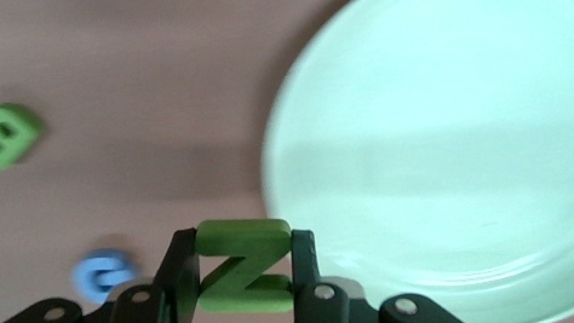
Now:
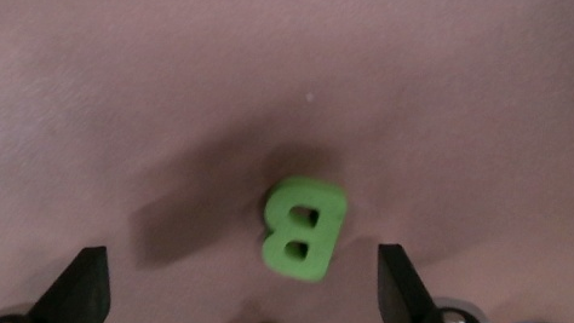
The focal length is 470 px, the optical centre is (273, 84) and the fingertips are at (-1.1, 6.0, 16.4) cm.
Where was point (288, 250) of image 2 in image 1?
out of view
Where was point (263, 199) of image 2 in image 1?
out of view
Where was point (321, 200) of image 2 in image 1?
[15, 127]
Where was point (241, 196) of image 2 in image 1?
out of view
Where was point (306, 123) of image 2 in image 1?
[33, 79]
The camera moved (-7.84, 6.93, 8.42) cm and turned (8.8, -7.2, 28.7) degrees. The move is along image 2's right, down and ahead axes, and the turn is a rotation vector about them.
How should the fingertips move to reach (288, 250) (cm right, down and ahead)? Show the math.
In image 1: out of view, so can't triangulate
Estimated depth ≈ 15.3 cm
Right of the camera = (x − centre x) × depth ÷ focal length = (288 − 273) × 15.3 ÷ 470 = 0.5 cm
Down from the camera = (y − centre y) × depth ÷ focal length = (250 − 84) × 15.3 ÷ 470 = 5.4 cm
From the fingertips = (right, down, depth) − fingertips = (0.5, 5.4, 15.3) − (-1.1, 6.0, 16.4) = (1.6, -0.6, -1.1) cm
Between the fingers? yes
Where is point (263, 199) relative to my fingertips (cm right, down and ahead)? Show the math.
In image 1: out of view, so can't triangulate
Estimated depth ≈ 15.6 cm
Right of the camera = (x − centre x) × depth ÷ focal length = (263 − 273) × 15.6 ÷ 470 = -0.3 cm
Down from the camera = (y − centre y) × depth ÷ focal length = (199 − 84) × 15.6 ÷ 470 = 3.8 cm
From the fingertips = (right, down, depth) − fingertips = (-0.3, 3.8, 15.6) − (-1.1, 6.0, 16.4) = (0.8, -2.2, -0.8) cm
Between the fingers? no
